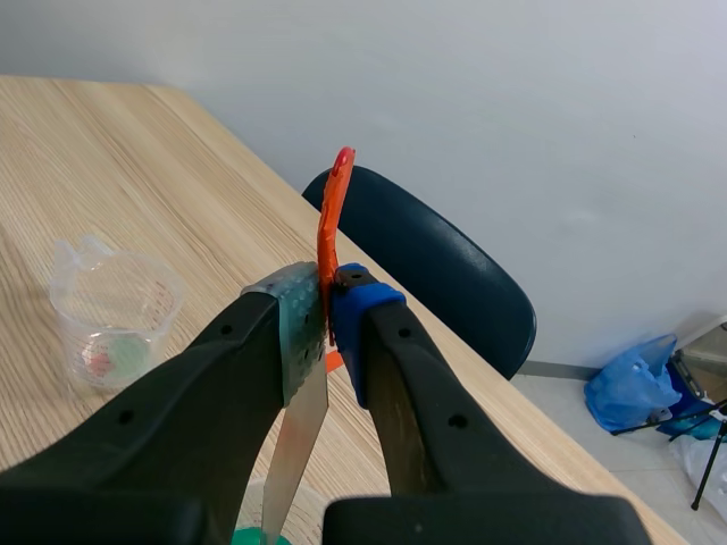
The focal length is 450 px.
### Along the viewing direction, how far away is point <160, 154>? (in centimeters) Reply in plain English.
The z-distance from the camera to point <160, 154> is 66.4 centimeters.

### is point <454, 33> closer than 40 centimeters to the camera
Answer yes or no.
No.

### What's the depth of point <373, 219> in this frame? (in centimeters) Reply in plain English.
From where the picture was taken, point <373, 219> is about 70.8 centimeters away.

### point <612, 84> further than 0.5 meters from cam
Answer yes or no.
Yes.

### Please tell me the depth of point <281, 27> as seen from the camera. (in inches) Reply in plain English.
Point <281, 27> has a depth from the camera of 32.1 inches.

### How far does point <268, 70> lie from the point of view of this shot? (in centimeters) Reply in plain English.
Point <268, 70> lies at roughly 86.2 centimeters from the camera.

